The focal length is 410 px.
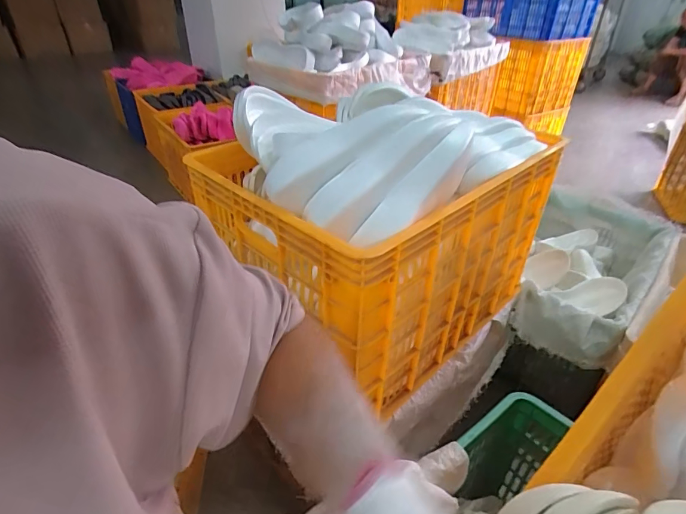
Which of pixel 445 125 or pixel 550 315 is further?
pixel 550 315

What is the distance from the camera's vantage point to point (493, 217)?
77.0 cm

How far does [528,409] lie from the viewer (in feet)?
2.72

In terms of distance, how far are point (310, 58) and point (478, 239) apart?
1112 millimetres

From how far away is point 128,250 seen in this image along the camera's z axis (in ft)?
0.60

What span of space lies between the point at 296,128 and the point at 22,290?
55.5cm

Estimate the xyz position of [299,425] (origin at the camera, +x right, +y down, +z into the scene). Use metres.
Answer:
(-0.032, 0.124, 0.303)

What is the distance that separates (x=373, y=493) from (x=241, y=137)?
63.6cm

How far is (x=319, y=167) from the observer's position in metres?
0.61

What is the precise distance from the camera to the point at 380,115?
614mm

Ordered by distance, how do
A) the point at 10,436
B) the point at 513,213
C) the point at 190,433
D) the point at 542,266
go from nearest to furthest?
the point at 10,436 < the point at 190,433 < the point at 513,213 < the point at 542,266

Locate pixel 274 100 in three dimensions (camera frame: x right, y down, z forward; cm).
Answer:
(-12.5, -28.4, 75.0)

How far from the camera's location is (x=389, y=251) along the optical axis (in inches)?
20.46

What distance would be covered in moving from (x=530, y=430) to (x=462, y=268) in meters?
0.42

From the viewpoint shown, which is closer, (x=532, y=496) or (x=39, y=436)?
(x=39, y=436)

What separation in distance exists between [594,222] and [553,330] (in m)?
0.79

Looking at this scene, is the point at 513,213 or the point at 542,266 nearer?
the point at 513,213

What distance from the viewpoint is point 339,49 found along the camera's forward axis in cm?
166.0

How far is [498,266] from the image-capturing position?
92.9 centimetres

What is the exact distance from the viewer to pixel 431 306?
72.4 cm

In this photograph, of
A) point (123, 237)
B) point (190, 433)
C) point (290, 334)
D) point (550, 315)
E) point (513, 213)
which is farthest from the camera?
point (550, 315)

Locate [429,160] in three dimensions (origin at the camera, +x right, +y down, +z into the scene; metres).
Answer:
(0.121, -0.135, 0.578)

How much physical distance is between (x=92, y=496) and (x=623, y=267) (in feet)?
6.45
